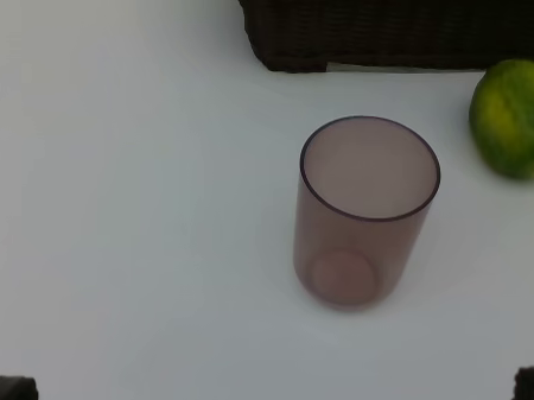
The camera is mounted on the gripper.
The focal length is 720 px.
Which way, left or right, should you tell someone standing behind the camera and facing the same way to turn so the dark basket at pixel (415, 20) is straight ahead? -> Right
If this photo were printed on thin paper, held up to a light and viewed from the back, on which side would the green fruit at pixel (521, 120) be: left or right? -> Left
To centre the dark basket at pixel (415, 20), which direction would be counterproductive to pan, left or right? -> Left
